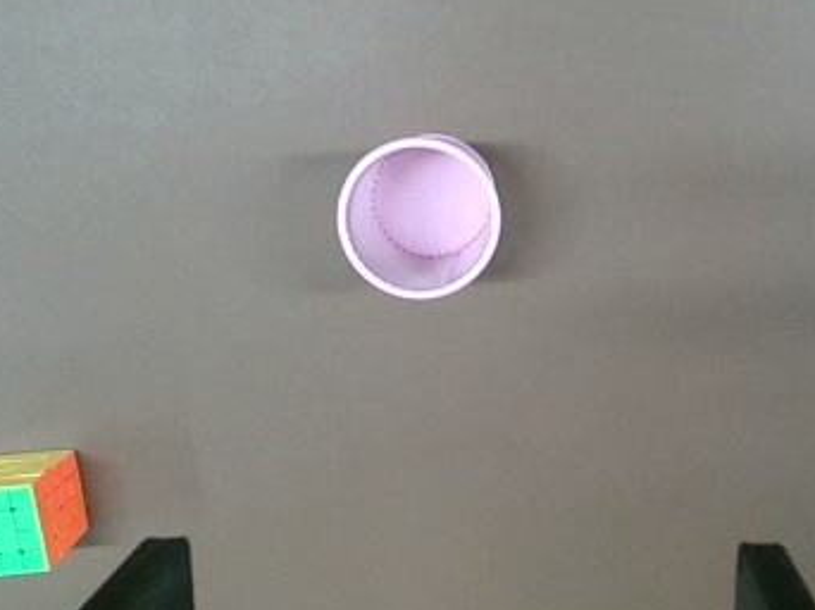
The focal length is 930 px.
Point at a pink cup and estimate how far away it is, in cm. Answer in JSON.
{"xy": [418, 206], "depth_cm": 59.0}
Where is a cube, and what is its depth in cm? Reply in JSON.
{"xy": [17, 515], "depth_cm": 57.5}
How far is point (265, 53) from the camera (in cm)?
58.5
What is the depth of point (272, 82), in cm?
58.9
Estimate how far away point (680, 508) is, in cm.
64.5
